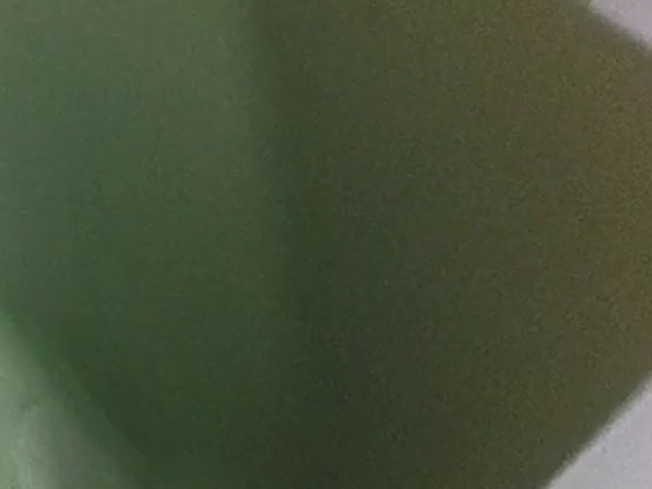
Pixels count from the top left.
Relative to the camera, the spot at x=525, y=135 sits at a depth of 85 mm.
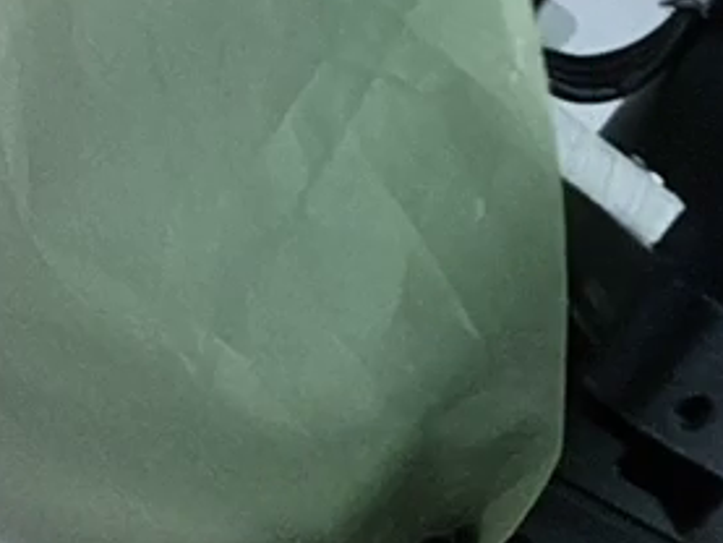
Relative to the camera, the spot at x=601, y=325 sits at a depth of 89 mm.
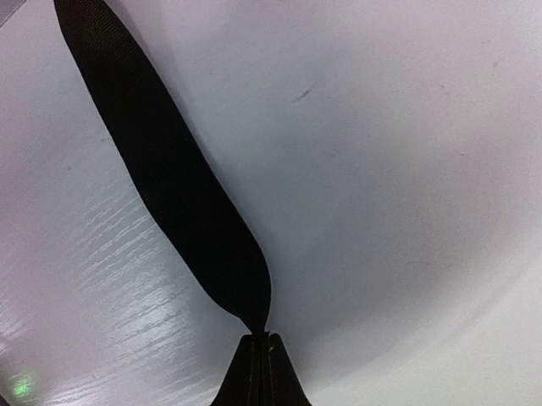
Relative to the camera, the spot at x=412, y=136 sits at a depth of 94 mm.
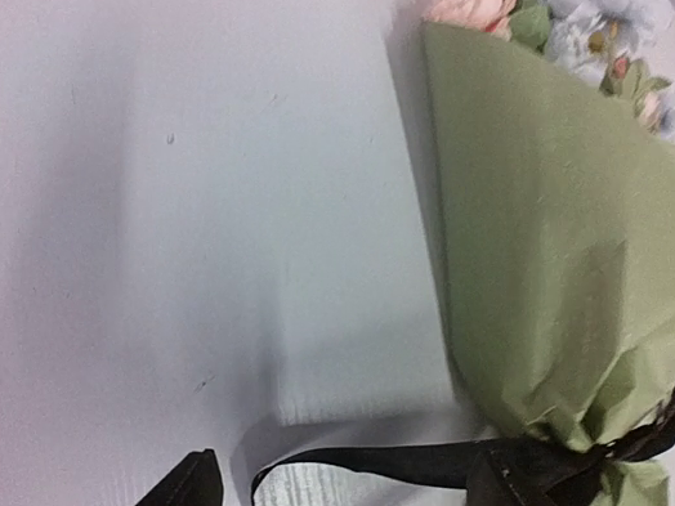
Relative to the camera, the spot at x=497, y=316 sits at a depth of 194 mm.
